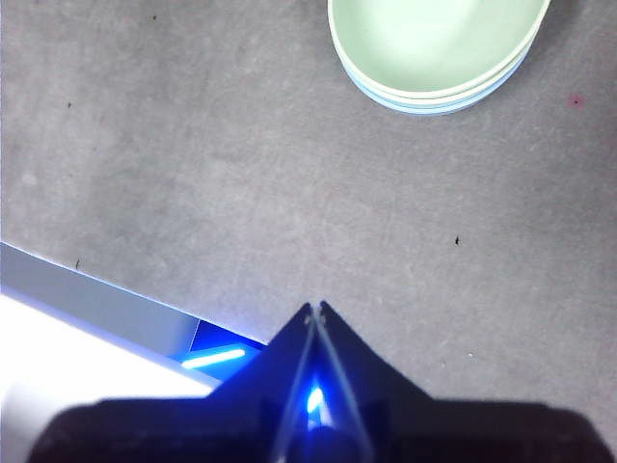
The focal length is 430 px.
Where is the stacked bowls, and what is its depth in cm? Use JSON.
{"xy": [434, 49], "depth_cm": 34.8}
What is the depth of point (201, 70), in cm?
40.2
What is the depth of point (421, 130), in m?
0.350
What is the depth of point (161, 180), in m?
0.404
